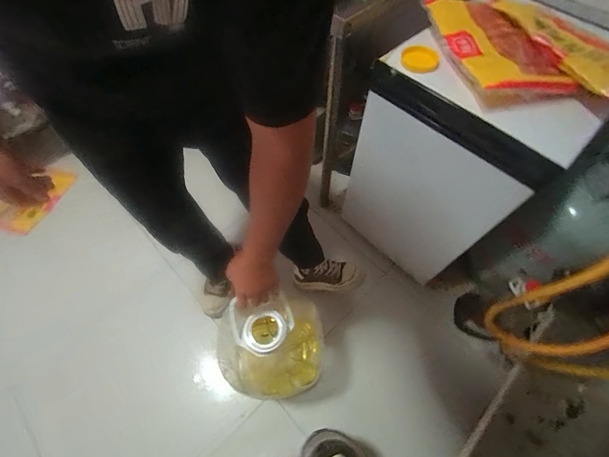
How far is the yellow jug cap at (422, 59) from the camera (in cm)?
65.8
